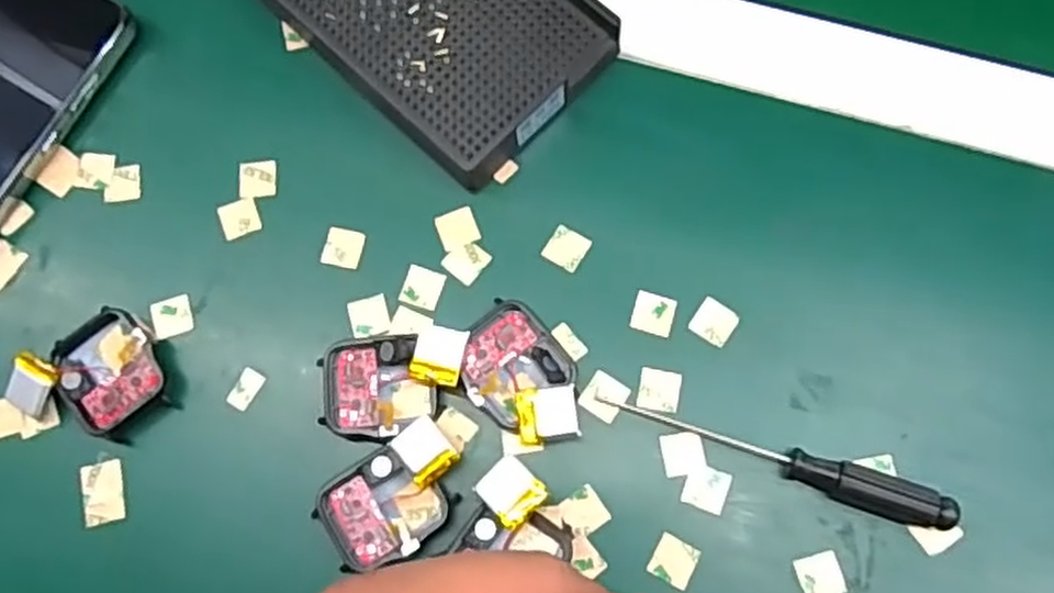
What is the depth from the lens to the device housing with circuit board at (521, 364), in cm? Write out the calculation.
Opposite edges: (522, 303), (522, 442)
Actual size parallel to the image plane ≈ 5.3 cm
Size in the image = 442 - 303 = 139 px
Focal length ≈ 830 px
Distance = focal length · actual size / size in the image = 830 · 5.3 / 139 = 31.6 cm
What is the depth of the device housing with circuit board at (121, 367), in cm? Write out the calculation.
Opposite edges: (56, 341), (127, 442)
Actual size parallel to the image plane ≈ 4.8 cm
Size in the image = √((127 - 56)² + (442 - 341)²) = 123 px
Distance = focal length · actual size / size in the image = 830 · 4.8 / 123 = 32.4 cm
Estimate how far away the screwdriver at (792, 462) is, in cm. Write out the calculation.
Opposite edges: (600, 400), (960, 520)
Actual size parallel to the image plane ≈ 14.0 cm
Size in the image = √((960 - 600)² + (520 - 400)²) = 379 px
Distance = focal length · actual size / size in the image = 830 · 14.0 / 379 = 30.7 cm
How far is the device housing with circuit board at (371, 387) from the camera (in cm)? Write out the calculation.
Opposite edges: (322, 390), (438, 390)
Actual size parallel to the image plane ≈ 4.4 cm
Size in the image = 438 - 322 = 116 px
Distance = focal length · actual size / size in the image = 830 · 4.4 / 116 = 31.5 cm
